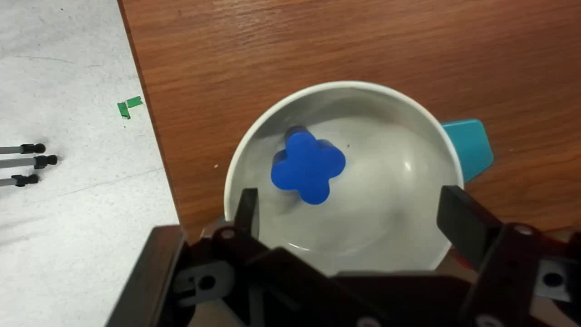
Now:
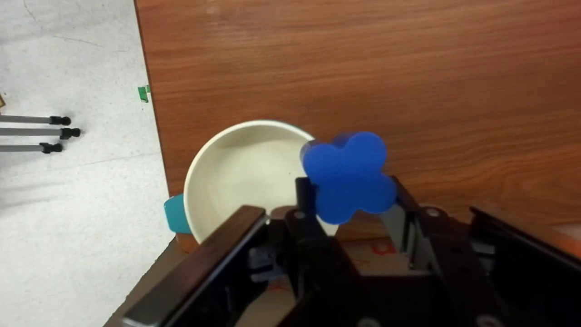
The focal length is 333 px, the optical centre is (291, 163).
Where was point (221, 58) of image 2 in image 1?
[233, 28]
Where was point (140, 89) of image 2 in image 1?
[119, 105]
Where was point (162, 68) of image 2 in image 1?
[156, 49]
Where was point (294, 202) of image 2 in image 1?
[352, 214]
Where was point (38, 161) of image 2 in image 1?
[12, 196]
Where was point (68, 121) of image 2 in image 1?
[42, 149]
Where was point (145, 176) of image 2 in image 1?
[134, 200]
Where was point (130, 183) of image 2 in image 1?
[118, 209]
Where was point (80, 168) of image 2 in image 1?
[60, 199]
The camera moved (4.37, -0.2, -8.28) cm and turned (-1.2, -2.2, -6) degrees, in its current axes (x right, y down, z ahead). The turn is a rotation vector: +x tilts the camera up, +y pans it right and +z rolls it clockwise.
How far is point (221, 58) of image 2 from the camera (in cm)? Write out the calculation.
Same point in image 1: (233, 28)
Lens distortion: small
Corrected for the turn = (233, 28) rotated by (1.2, 2.2, 6) degrees = (260, 16)
Disparity in y = 16 − 58 = -42 px
Pixels from centre = 16 − 163 = -147 px
Depth = (focal length × move down − pixels from centre × move ahead) / disparity = (333 × (-0.2) − (-147) × (-8.28)) / (-42) = (-66.6 − 1217.16) / (-42) = -1283.76 / (-42) = 30.6 cm
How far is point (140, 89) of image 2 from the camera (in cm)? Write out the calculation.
Same point in image 1: (119, 105)
Lens distortion: small
Corrected for the turn = (119, 105) rotated by (1.2, 2.2, 6) degrees = (141, 82)
Disparity in y = 82 − 89 = -7 px, too small to triangulate
Depth by eye ≈ 105.9 cm
